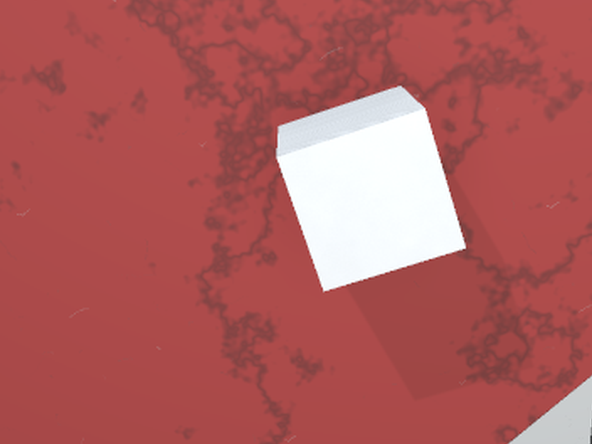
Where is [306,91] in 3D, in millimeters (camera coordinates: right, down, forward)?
(5, -61, 328)

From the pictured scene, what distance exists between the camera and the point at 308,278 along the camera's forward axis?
0.359 metres

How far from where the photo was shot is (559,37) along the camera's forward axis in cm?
32.1

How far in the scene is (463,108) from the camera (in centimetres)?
33.1

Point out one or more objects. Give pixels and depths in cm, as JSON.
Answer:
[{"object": "cube", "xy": [369, 187], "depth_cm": 28.1}]

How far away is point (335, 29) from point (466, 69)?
0.207 feet

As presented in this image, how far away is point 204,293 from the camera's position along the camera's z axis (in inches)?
14.21

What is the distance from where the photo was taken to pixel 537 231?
352mm

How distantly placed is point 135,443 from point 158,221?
0.127m

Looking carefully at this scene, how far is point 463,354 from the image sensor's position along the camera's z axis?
374 mm

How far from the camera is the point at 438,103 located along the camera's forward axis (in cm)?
33.1

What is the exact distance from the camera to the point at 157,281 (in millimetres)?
359

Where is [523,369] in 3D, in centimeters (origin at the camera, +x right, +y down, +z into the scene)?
(11.6, 7.5, 37.7)
